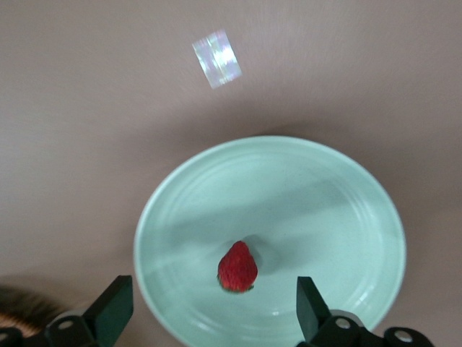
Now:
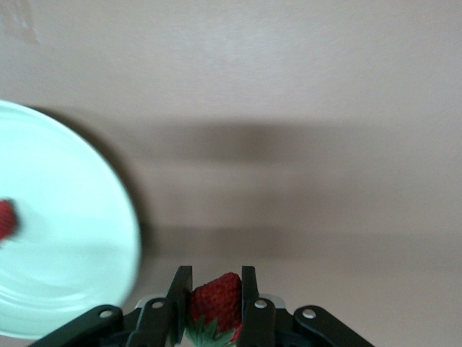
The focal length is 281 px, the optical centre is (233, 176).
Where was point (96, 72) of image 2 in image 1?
[302, 74]
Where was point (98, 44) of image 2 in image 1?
[299, 44]
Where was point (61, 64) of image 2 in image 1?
[264, 80]
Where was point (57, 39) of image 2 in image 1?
[255, 55]
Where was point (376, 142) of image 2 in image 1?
out of view
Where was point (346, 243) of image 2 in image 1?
out of view
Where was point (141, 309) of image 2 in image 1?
on the gripper
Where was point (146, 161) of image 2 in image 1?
[371, 149]
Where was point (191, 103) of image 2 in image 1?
[413, 69]
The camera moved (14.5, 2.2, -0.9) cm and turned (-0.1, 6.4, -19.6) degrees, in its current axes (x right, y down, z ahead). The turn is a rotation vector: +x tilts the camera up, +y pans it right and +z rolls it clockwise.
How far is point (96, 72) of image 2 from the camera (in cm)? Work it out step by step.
Match in image 1: (302, 74)
Lens distortion: small
Without the rotation = (302, 74) rotated by (0.1, -6.4, 19.6) degrees = (299, 99)
Shift in x = 299 - 96 = 203 px
Pixels from centre = 299 - 233 = 66 px
Depth = (focal length * move right - pixels from centre * move ahead) / shift = (281 * 14.5 - 66 * (-0.9)) / 203 = (4074.5 - (-59.4)) / 203 = 4133.9 / 203 = 20.4 cm
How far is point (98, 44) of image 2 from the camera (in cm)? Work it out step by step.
Match in image 1: (299, 44)
Lens distortion: small
Without the rotation = (299, 44) rotated by (0.1, -6.4, 19.6) degrees = (306, 71)
Shift in x = 306 - 98 = 208 px
Pixels from centre = 306 - 233 = 73 px
Depth = (focal length * move right - pixels from centre * move ahead) / shift = (281 * 14.5 - 73 * (-0.9)) / 208 = (4074.5 - (-65.7)) / 208 = 4140.2 / 208 = 19.9 cm
